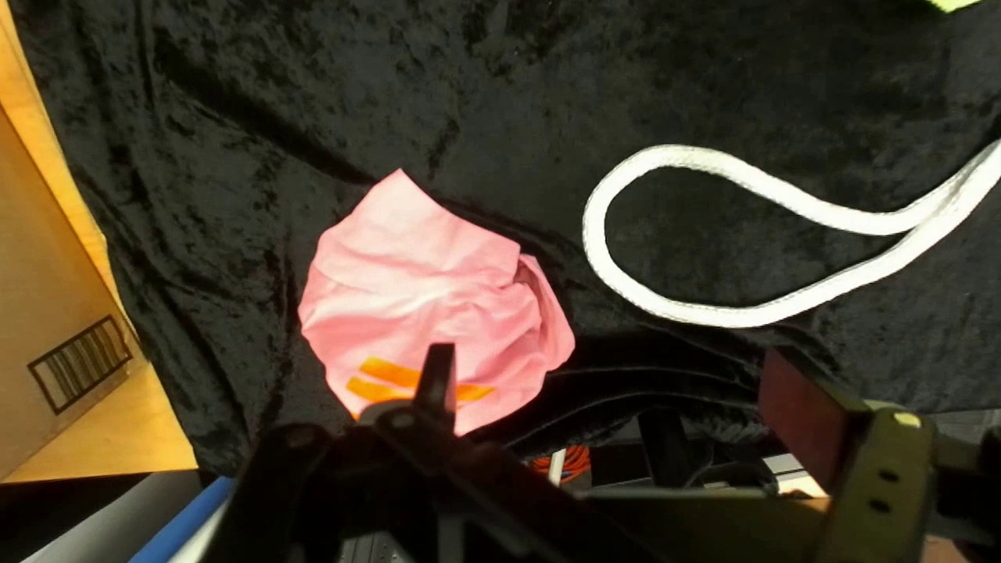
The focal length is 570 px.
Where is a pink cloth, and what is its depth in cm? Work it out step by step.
Location: (423, 288)
Edges: (338, 223), (513, 412)
Span in the image = sqrt((513 - 338)^2 + (412 - 223)^2) = 258 px
True span: about 16.6 cm
Distance from the camera = focal length * true span / span in the image = 570 * 16.6 / 258 = 36.7 cm
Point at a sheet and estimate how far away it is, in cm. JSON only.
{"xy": [469, 102], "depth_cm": 36.0}
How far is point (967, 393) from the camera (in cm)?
40.5
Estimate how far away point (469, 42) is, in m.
0.347
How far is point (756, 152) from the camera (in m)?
0.357
